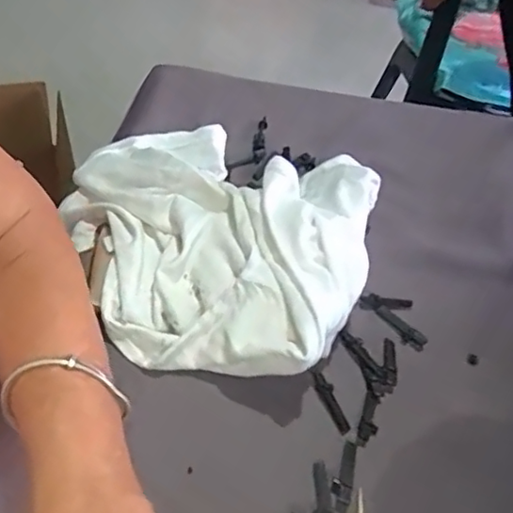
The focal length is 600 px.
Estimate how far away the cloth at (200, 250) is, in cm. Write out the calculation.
Edges: (60, 206), (375, 206)
True size ~ 21.5 cm
Size in the image = 375 - 60 = 315 px
Distance = focal length * true size / size in the image = 600 * 21.5 / 315 = 41.0 cm
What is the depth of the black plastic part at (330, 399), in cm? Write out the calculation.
Edges: (315, 370), (347, 433)
True size ~ 4.0 cm
Size in the image = sqrt((347 - 315)**2 + (433 - 370)**2) = 71 px
Distance = focal length * true size / size in the image = 600 * 4.0 / 71 = 33.8 cm
